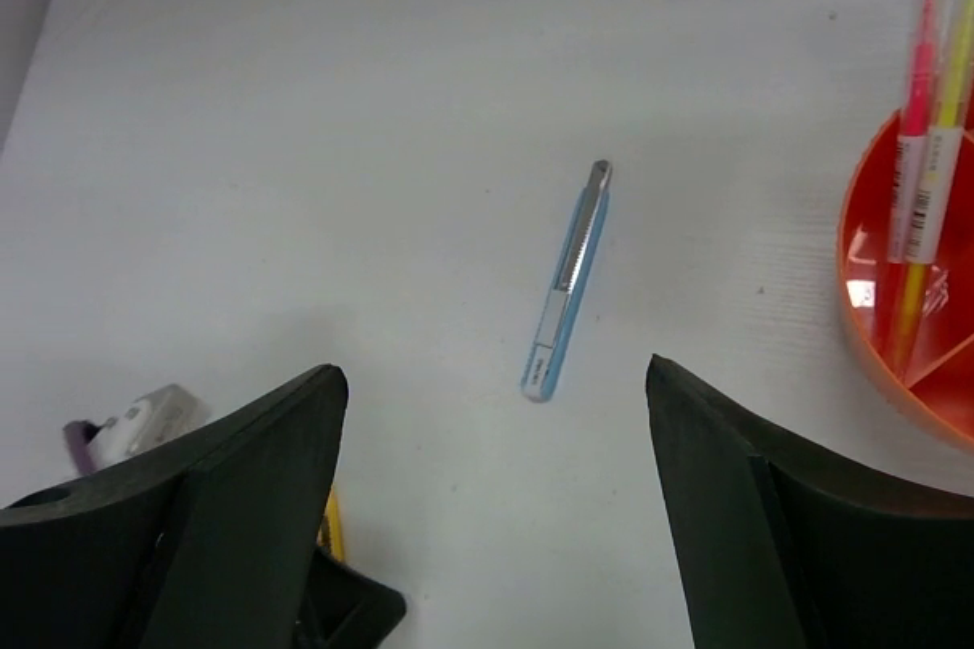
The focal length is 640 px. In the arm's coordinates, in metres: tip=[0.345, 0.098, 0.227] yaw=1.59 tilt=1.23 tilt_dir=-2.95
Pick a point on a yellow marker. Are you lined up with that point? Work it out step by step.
Yellow marker: at (949, 129)
Where the gripper would land, going straight down: (680, 441)
Offset right in the image ≈ 0.120 m
Offset up in the image ≈ 0.087 m
Image right, in the arm's axes = (cos(yaw), sin(yaw)) = (cos(1.59), sin(1.59)) = (-0.019, 1.000)
Image up, in the arm's axes = (-sin(yaw), cos(yaw)) = (-1.000, -0.019)
Move = offset right · image right + offset up · image up = 0.120 · (-0.019, 1.000) + 0.087 · (-1.000, -0.019) = (-0.089, 0.118) m
Goal = tip + move = (0.345, 0.098) + (-0.089, 0.118) = (0.256, 0.216) m
Length of the move = √((-0.089)² + 0.118²) = 0.148 m
Lined up (within 0.02 m)? 0.148 ≥ 0.02, so no
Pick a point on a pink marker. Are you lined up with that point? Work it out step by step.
Pink marker: at (920, 114)
Where the gripper would land, going straight down: (680, 441)
Offset right in the image ≈ 0.113 m
Offset up in the image ≈ 0.094 m
Image right, in the arm's axes = (cos(yaw), sin(yaw)) = (cos(1.59), sin(1.59)) = (-0.019, 1.000)
Image up, in the arm's axes = (-sin(yaw), cos(yaw)) = (-1.000, -0.019)
Move = offset right · image right + offset up · image up = 0.113 · (-0.019, 1.000) + 0.094 · (-1.000, -0.019) = (-0.096, 0.111) m
Goal = tip + move = (0.345, 0.098) + (-0.096, 0.111) = (0.249, 0.209) m
Length of the move = √((-0.096)² + 0.111²) = 0.147 m
Lined up (within 0.02 m)? 0.147 ≥ 0.02, so no
